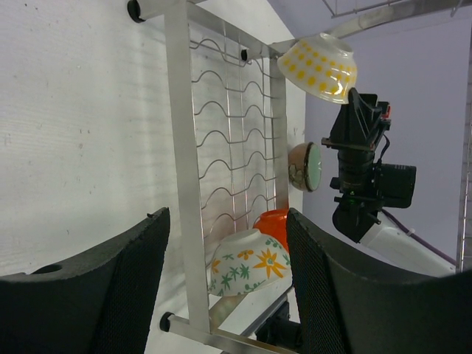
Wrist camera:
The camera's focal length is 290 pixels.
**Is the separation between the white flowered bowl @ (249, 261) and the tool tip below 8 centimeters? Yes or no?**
No.

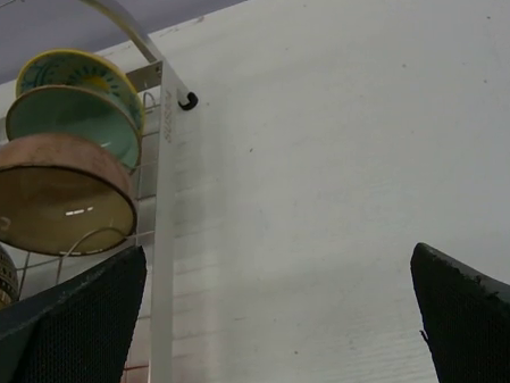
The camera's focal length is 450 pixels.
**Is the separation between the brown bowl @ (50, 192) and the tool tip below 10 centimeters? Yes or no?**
No.

